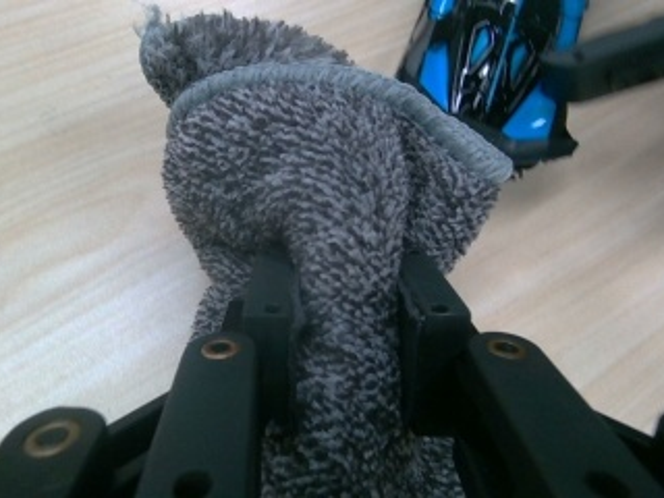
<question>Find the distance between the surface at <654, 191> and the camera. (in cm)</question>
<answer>It's about 20.7 cm away.</answer>
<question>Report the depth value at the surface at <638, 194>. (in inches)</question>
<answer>8.1 in or so.</answer>
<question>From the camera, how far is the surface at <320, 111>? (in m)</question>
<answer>Roughly 0.080 m.</answer>
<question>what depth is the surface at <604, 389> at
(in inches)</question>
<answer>That's 6.8 in.</answer>
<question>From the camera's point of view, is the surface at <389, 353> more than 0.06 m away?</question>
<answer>yes</answer>
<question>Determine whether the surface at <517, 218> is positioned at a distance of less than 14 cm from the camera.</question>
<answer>no</answer>
